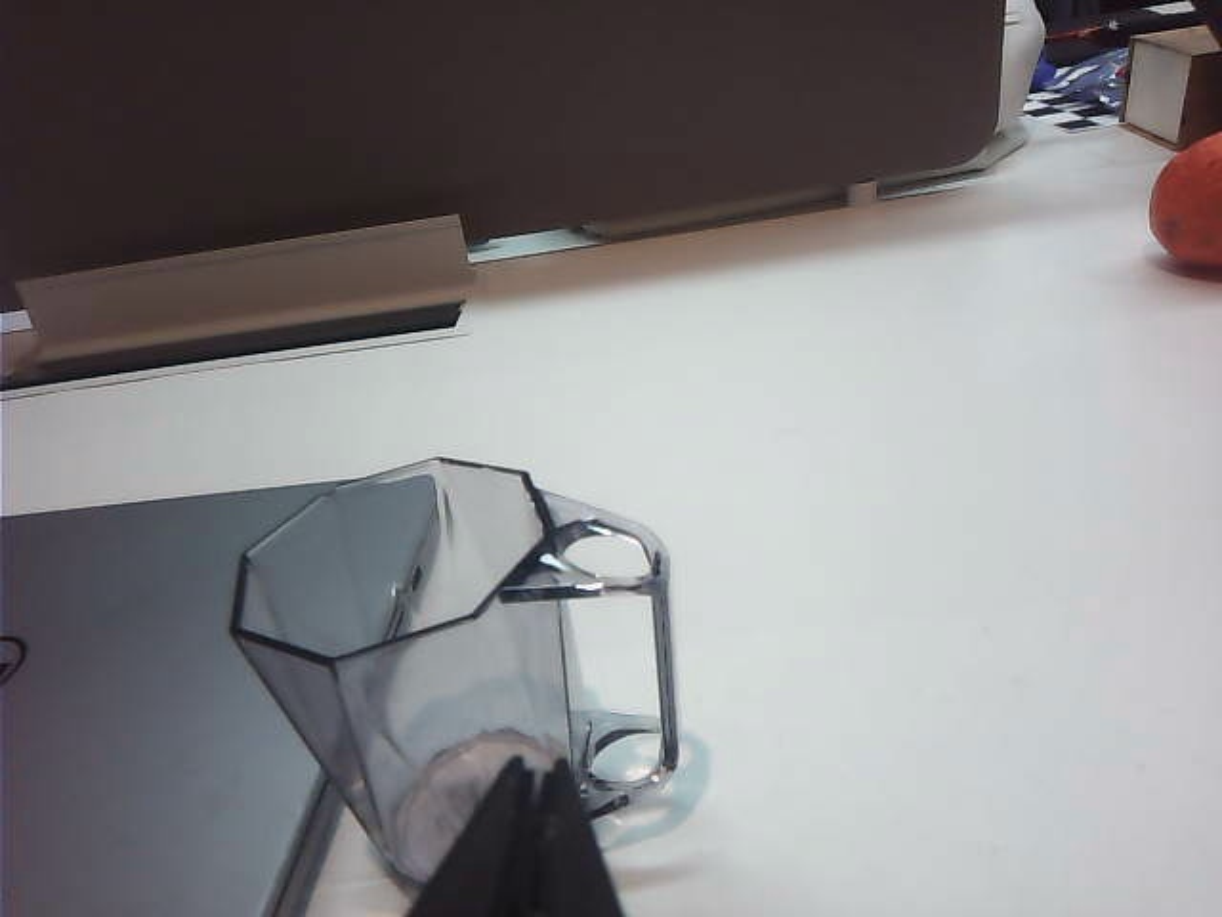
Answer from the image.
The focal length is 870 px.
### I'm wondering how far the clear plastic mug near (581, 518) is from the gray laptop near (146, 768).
17.5cm

